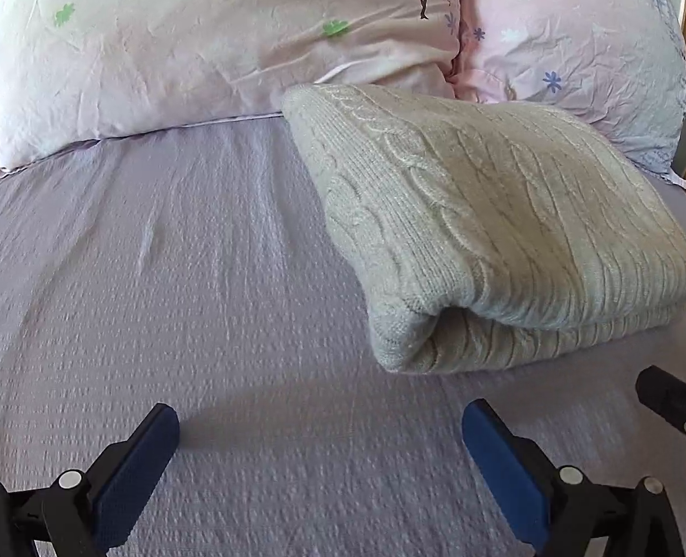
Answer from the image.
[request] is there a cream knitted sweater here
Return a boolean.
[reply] True
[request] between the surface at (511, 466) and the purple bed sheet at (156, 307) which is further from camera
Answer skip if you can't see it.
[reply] purple bed sheet at (156, 307)
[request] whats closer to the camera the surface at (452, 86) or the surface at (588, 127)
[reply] surface at (588, 127)
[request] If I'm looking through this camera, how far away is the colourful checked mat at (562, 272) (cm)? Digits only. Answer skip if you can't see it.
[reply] skip
